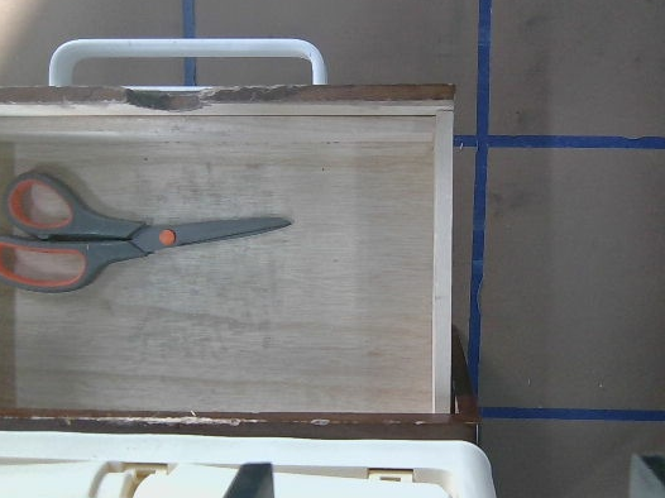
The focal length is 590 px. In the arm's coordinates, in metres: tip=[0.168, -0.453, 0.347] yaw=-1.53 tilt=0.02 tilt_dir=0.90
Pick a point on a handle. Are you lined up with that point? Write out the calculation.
Handle: at (43, 267)
Spot straight below the gripper: (434, 327)
Gap right in the image: about -0.253 m
Gap up in the image: about 0.038 m
Image right, in the arm's axes = (cos(yaw), sin(yaw)) = (cos(-1.53), sin(-1.53)) = (0.041, -0.999)
Image up, in the arm's axes = (-sin(yaw), cos(yaw)) = (0.999, 0.041)
Move = gap right * image right + gap up * image up = -0.253 * (0.041, -0.999) + 0.038 * (0.999, 0.041) = (0.028, 0.254) m
Target = tip + move = (0.168, -0.453) + (0.028, 0.254) = (0.196, -0.199) m
Distance to move = sqrt(0.028^2 + 0.254^2) = 0.256 m
Lined up (within 0.02 m)? 0.256 >= 0.02, so no
